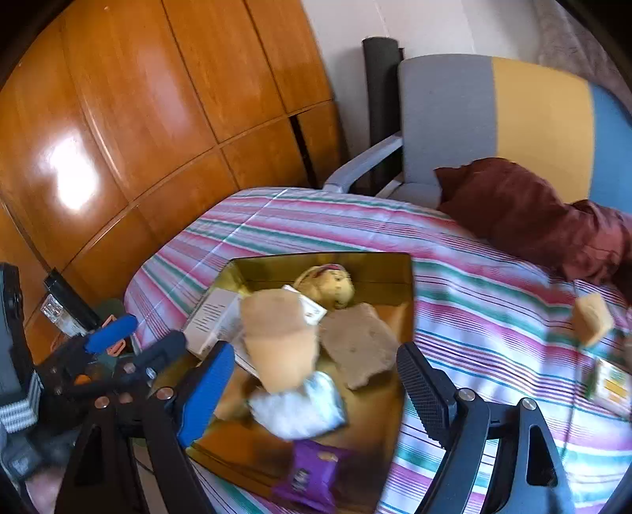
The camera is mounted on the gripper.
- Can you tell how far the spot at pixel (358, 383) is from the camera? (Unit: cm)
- 18.9 cm
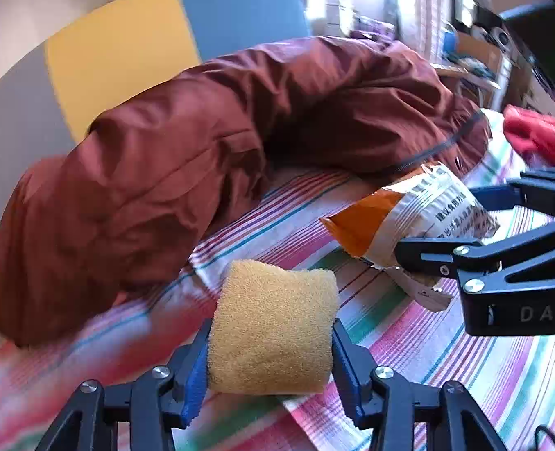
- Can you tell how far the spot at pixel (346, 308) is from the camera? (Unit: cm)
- 13.6 cm
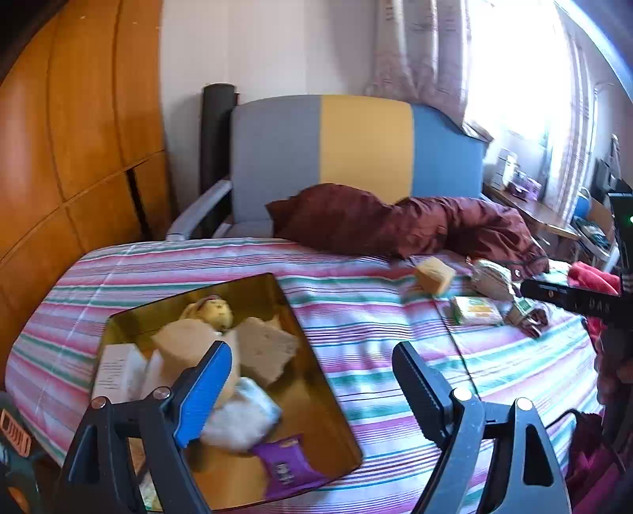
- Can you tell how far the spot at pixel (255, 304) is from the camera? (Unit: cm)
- 34.3 cm
